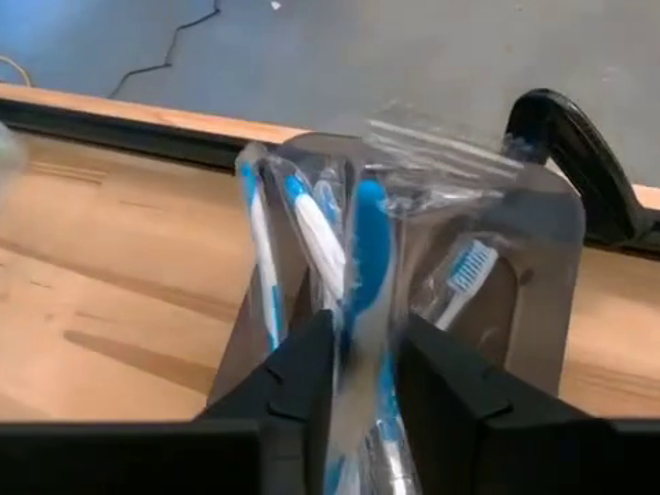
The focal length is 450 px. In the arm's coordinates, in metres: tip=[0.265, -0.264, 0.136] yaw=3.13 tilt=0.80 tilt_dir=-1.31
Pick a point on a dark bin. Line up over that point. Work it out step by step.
Dark bin: at (536, 275)
Spot straight below the gripper: (367, 322)
Offset right in the picture ~ 0.066 m
Offset up in the picture ~ 0.051 m
Picture right, in the arm's axes = (cos(yaw), sin(yaw)) = (cos(3.13), sin(3.13)) = (-1.000, 0.012)
Picture up, in the arm's axes = (-sin(yaw), cos(yaw)) = (-0.012, -1.000)
Move = offset right * picture right + offset up * picture up = 0.066 * (-1.000, 0.012) + 0.051 * (-0.012, -1.000) = (-0.067, -0.050) m
Goal = tip + move = (0.265, -0.264) + (-0.067, -0.050) = (0.198, -0.314) m
Distance to move = sqrt((-0.067)**2 + (-0.050)**2) = 0.084 m
Lined up before moving (within 0.02 m)? 0.084 >= 0.02, so no
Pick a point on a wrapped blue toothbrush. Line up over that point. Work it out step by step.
Wrapped blue toothbrush: at (367, 261)
Spot straight below the gripper: (367, 322)
Offset right in the picture ~ 0.006 m
Offset up in the picture ~ 0.005 m
Picture right, in the arm's axes = (cos(yaw), sin(yaw)) = (cos(3.13), sin(3.13)) = (-1.000, 0.012)
Picture up, in the arm's axes = (-sin(yaw), cos(yaw)) = (-0.012, -1.000)
Move = offset right * picture right + offset up * picture up = 0.006 * (-1.000, 0.012) + 0.005 * (-0.012, -1.000) = (-0.006, -0.005) m
Goal = tip + move = (0.265, -0.264) + (-0.006, -0.005) = (0.259, -0.269) m
Distance to move = sqrt((-0.006)**2 + (-0.005)**2) = 0.008 m
Lined up before moving (within 0.02 m)? 0.008 < 0.02, so yes
